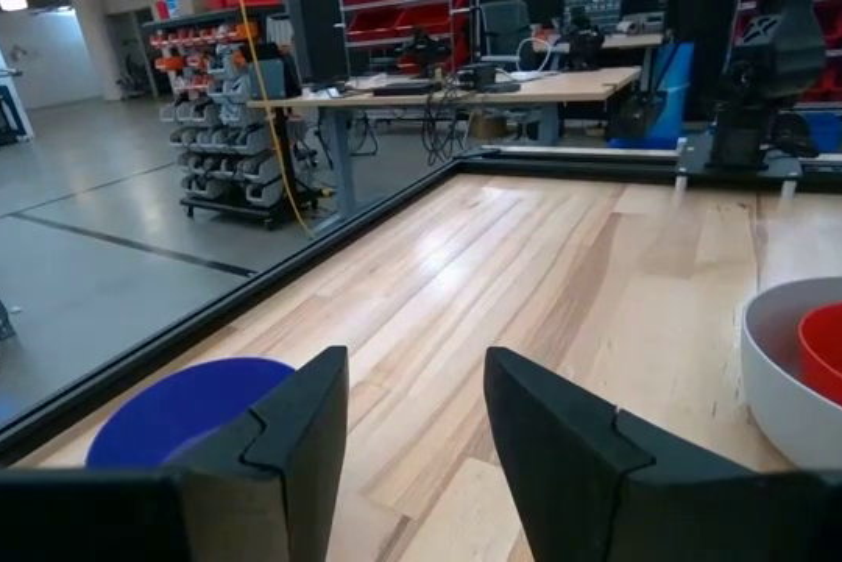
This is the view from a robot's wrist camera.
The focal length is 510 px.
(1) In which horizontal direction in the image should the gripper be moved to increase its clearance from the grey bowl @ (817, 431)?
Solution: left
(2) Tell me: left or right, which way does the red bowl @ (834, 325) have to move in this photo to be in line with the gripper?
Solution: left
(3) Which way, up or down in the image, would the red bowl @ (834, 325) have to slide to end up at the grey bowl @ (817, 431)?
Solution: down
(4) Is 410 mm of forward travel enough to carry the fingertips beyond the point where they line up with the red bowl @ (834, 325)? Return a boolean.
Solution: true
